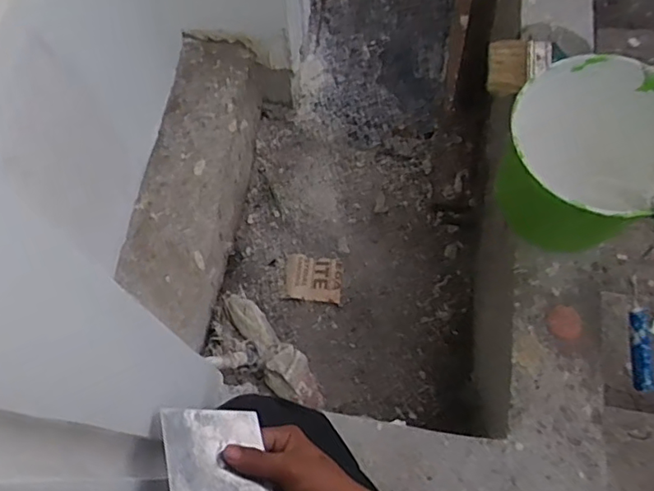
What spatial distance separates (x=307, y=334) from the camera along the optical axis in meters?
1.02

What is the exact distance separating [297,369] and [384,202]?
41.3 centimetres

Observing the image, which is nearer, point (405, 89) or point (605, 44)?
point (405, 89)

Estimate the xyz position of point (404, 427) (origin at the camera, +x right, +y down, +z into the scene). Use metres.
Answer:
(0.097, 0.231, 0.728)

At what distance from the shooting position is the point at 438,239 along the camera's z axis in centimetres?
112.9

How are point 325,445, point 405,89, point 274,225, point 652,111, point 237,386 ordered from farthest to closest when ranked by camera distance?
point 405,89 > point 274,225 > point 237,386 > point 652,111 > point 325,445

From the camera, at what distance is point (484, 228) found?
1.08m

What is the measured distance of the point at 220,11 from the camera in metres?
0.96

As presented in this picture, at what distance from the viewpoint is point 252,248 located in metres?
1.07

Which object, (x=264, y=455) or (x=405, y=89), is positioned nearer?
(x=264, y=455)

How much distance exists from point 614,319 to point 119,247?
38.45 inches

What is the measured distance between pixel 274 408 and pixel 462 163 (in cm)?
68.7

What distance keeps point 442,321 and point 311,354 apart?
246 mm

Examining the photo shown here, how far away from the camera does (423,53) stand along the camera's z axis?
4.192 ft

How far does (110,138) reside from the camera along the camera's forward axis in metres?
0.76

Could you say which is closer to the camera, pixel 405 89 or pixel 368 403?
pixel 368 403

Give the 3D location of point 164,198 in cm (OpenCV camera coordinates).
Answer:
(-26.4, -7.5, 90.4)

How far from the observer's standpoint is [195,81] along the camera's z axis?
0.99 m

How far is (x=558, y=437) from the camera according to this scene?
2.420 ft

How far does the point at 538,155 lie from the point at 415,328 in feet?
1.21

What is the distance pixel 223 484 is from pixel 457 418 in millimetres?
552

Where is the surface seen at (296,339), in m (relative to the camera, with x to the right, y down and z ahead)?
(-0.055, 0.169, 1.011)

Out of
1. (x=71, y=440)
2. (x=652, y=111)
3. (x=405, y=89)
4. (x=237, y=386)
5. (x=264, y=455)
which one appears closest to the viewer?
(x=71, y=440)
